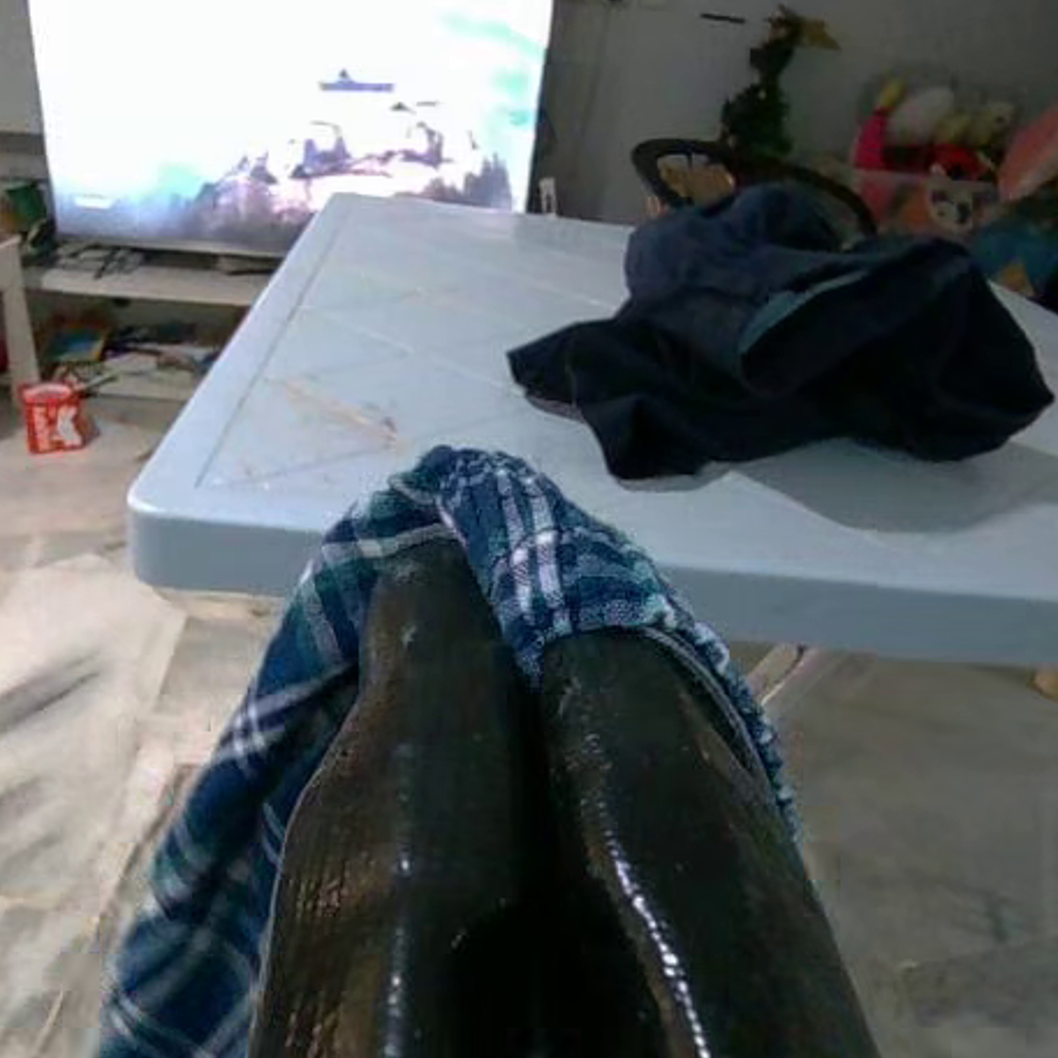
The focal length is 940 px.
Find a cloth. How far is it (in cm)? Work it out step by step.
Location: (765, 339)
Endpoints: (539, 340), (1008, 314)
Span in pixels = sqrt((1008 - 539)**2 + (340 - 314)**2) = 470 px
True span ~ 27.1 cm
Depth = focal length * true span / span in pixels = 940 * 27.1 / 470 = 54.2 cm
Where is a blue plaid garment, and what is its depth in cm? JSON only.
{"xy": [559, 575], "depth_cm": 7.5}
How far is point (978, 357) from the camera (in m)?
0.550
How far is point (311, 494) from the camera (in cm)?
46.2
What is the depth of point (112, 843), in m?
1.108
